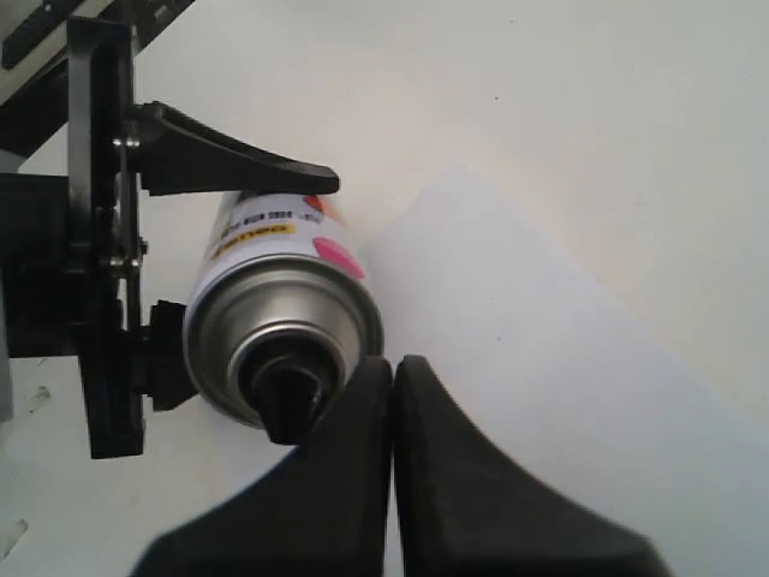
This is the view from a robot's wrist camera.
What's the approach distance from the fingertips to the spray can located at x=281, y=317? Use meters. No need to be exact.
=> 0.07
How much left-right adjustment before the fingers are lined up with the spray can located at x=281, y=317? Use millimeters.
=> left 34
